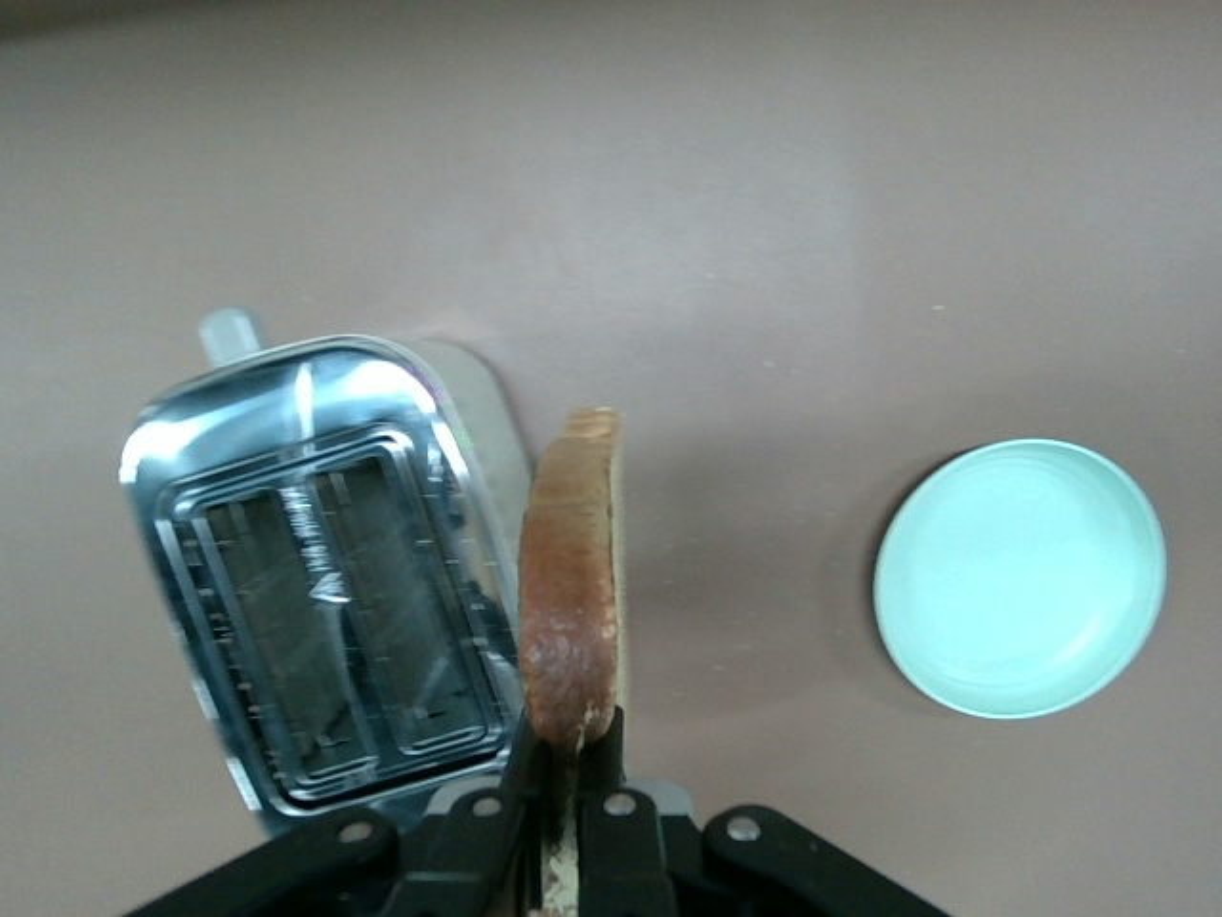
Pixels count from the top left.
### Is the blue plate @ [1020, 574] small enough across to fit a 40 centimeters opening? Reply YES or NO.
YES

